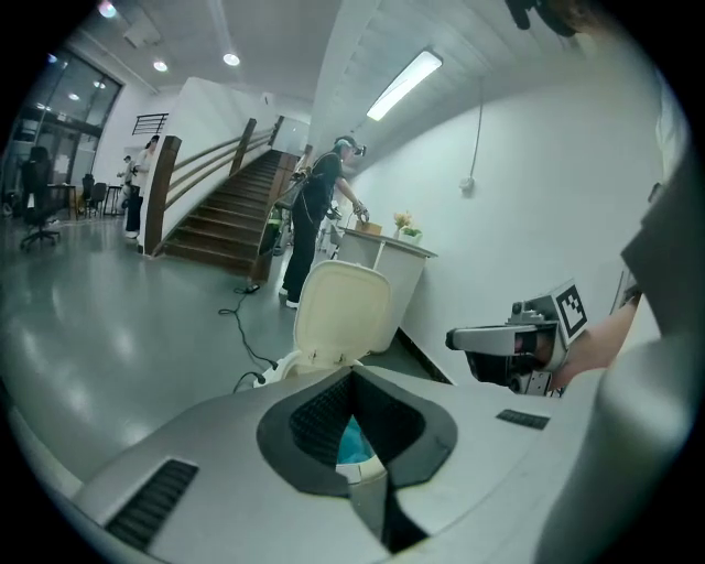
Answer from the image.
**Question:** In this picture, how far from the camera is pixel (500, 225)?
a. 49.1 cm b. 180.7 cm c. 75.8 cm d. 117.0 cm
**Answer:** c.

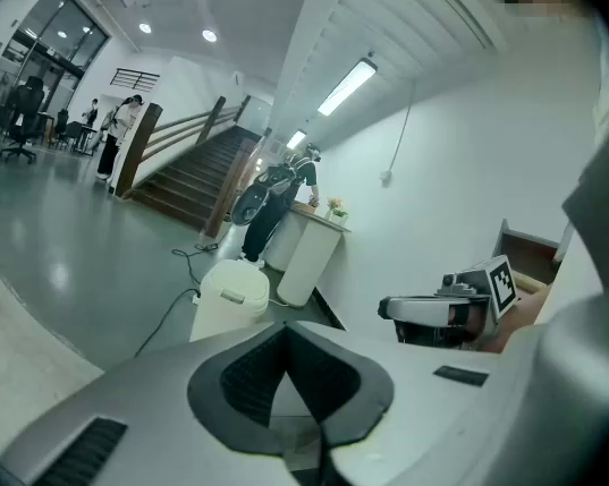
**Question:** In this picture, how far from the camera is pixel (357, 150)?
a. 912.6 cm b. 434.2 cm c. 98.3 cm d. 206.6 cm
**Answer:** d.

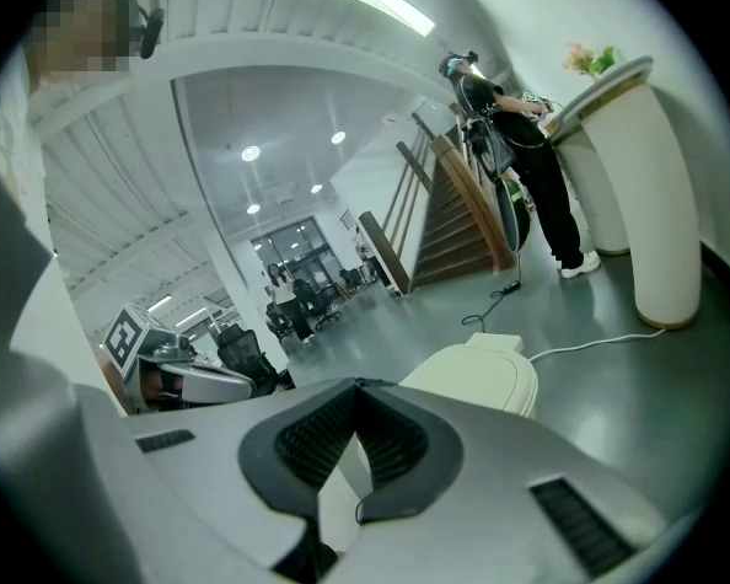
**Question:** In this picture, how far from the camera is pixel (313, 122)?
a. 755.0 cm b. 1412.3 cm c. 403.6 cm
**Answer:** c.

